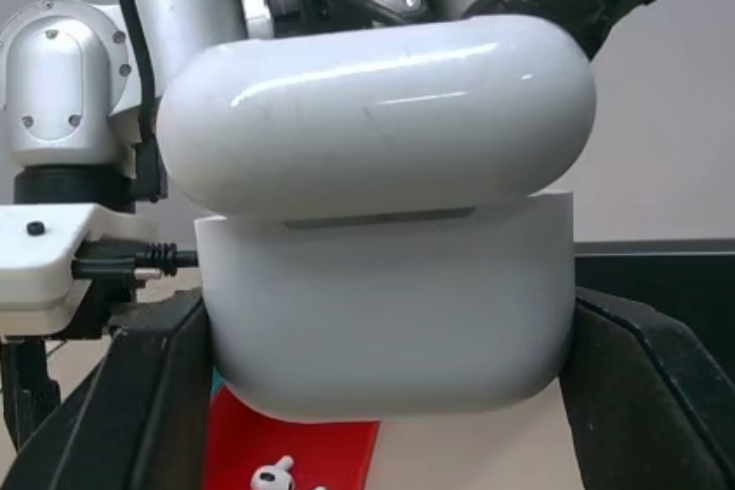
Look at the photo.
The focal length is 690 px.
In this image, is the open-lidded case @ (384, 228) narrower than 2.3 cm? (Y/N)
N
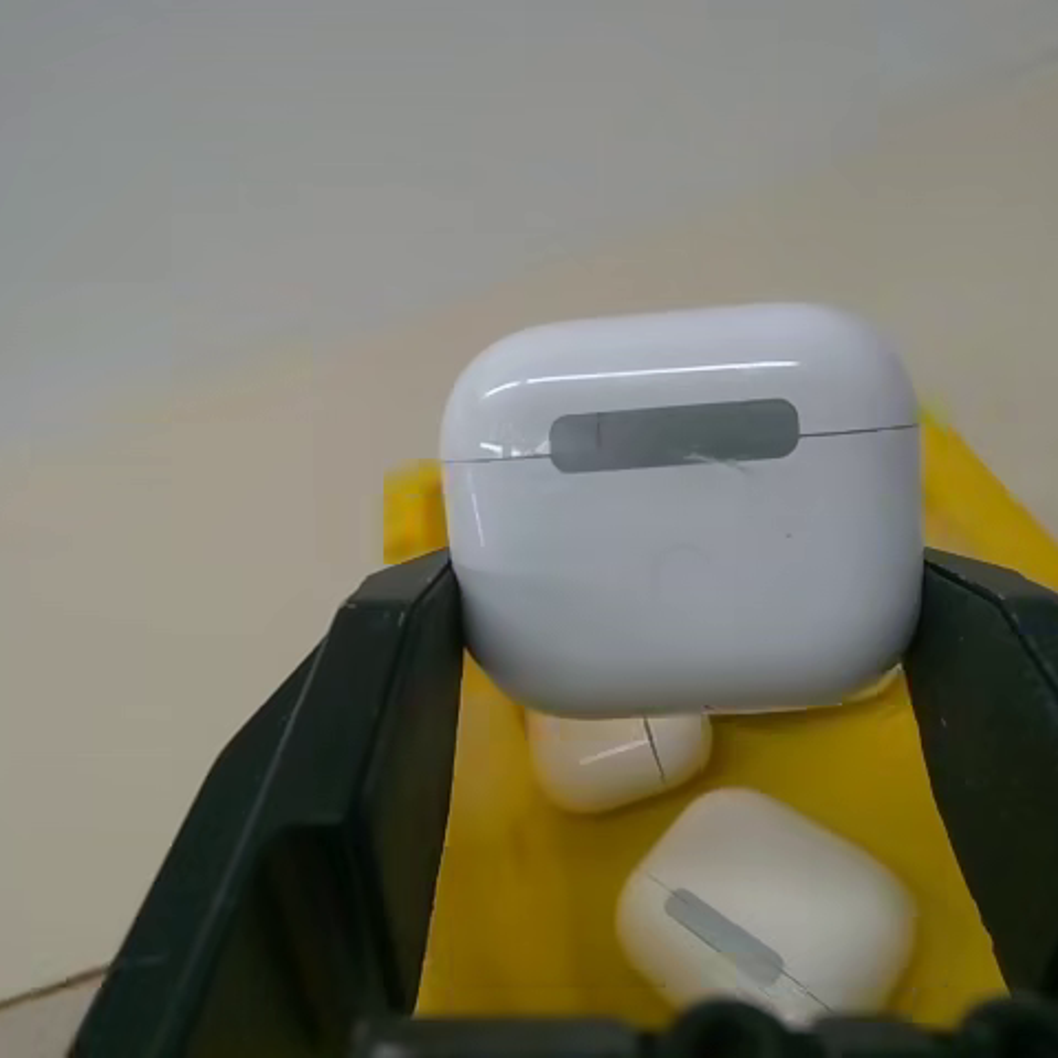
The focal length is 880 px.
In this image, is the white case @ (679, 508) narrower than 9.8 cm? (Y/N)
Y
